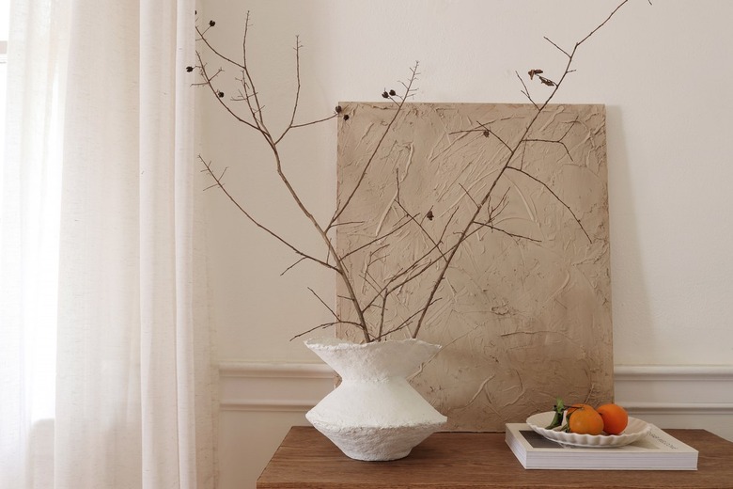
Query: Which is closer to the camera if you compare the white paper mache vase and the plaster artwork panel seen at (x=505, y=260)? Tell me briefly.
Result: Looks like the white paper mache vase.
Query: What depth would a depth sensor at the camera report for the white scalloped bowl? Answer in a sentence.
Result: I'd estimate 167 cm.
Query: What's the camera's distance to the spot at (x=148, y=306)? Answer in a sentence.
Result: The depth is 172 cm.
